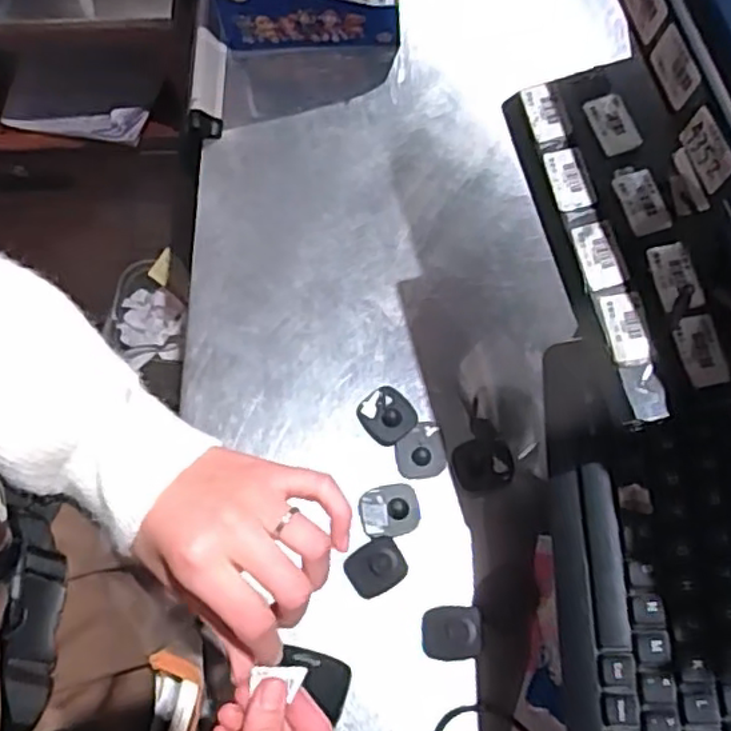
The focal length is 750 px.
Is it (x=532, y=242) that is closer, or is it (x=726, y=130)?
(x=726, y=130)

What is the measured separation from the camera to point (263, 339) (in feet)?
2.138

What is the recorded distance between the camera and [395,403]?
2.021ft

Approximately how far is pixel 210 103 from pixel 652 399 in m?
0.539

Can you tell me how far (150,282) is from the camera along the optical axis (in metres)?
1.270

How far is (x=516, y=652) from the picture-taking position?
552 millimetres

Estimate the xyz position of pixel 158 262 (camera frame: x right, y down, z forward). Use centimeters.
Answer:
(-34.8, -17.3, 125.3)

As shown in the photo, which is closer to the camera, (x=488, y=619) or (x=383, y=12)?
(x=488, y=619)

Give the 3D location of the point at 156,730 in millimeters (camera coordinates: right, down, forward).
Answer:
(-125, 219, 444)

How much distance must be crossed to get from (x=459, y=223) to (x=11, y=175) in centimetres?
70.3

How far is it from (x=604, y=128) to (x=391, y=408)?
285 millimetres

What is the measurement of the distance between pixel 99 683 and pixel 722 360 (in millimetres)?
354

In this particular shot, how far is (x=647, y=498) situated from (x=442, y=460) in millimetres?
221

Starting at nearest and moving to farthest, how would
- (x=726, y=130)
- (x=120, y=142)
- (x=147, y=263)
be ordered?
1. (x=726, y=130)
2. (x=120, y=142)
3. (x=147, y=263)

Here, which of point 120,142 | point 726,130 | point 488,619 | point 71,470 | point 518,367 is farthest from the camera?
point 120,142

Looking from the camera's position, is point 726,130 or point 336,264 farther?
point 336,264

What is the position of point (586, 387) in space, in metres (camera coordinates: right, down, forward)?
(0.129, 0.013, 0.438)

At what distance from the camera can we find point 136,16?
785 mm

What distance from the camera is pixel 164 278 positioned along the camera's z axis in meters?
1.268

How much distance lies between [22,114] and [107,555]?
73.8 cm

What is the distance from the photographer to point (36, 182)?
3.508ft

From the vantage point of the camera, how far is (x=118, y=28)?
797 mm

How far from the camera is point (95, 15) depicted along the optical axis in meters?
0.796
